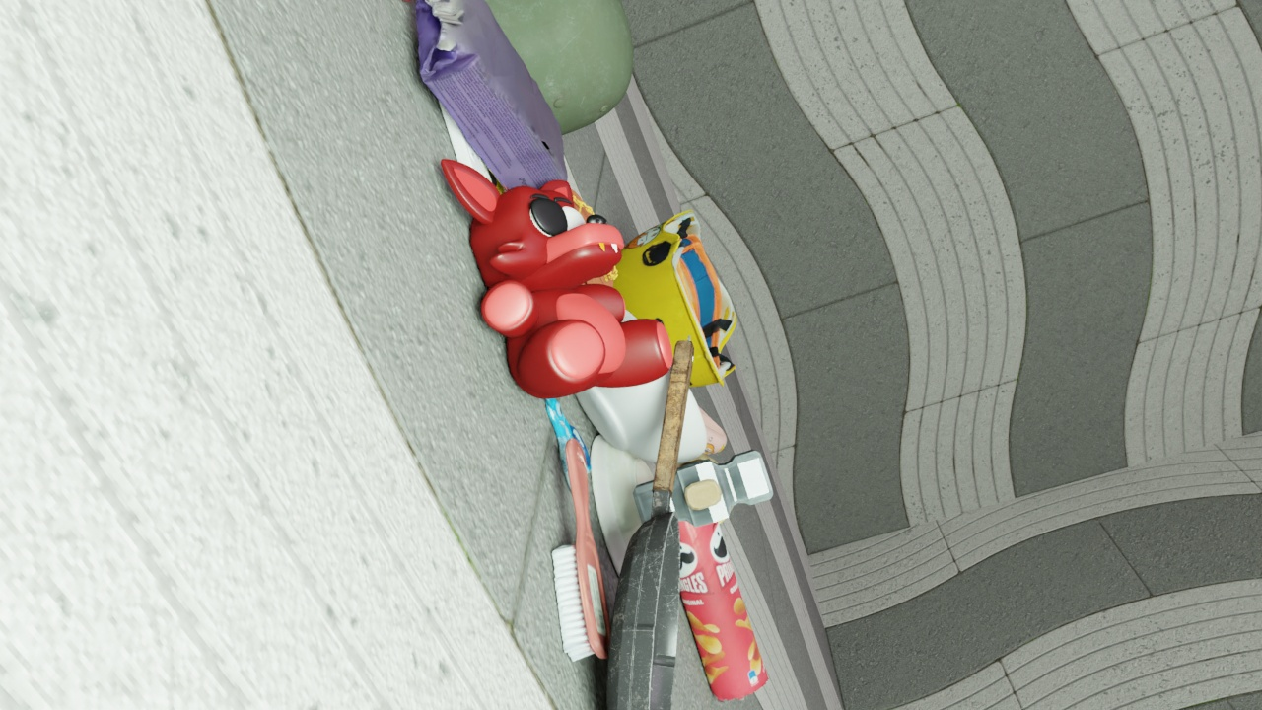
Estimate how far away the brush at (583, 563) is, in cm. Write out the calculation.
Opposite edges: (568, 440), (596, 657)
True size across the line of sight ≈ 16.3 cm
Size in the image = √((596 - 568)² + (657 - 440)²) = 219 px
Focal length ≈ 900 px
Distance from the camera = focal length × true size / size in the image = 900 × 16.3 / 219 = 67.0 cm
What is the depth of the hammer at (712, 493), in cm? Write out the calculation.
Opposite edges: (637, 507), (771, 479)
True size across the line of sight ≈ 14.2 cm
Size in the image = √((771 - 637)² + (507 - 479)²) = 137 px
Distance from the camera = focal length × true size / size in the image = 900 × 14.2 / 137 = 93.3 cm
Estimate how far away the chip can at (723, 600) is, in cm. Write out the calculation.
Opposite edges: (684, 521), (741, 699)
True size across the line of sight ≈ 21.5 cm
Size in the image = √((741 - 684)² + (699 - 521)²) = 187 px
Distance from the camera = focal length × true size / size in the image = 900 × 21.5 / 187 = 103.5 cm
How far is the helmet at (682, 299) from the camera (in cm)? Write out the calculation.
Opposite edges: (648, 228), (713, 384)
True size across the line of sight ≈ 21.4 cm
Size in the image = √((713 - 648)² + (384 - 228)²) = 169 px
Distance from the camera = focal length × true size / size in the image = 900 × 21.4 / 169 = 114.0 cm
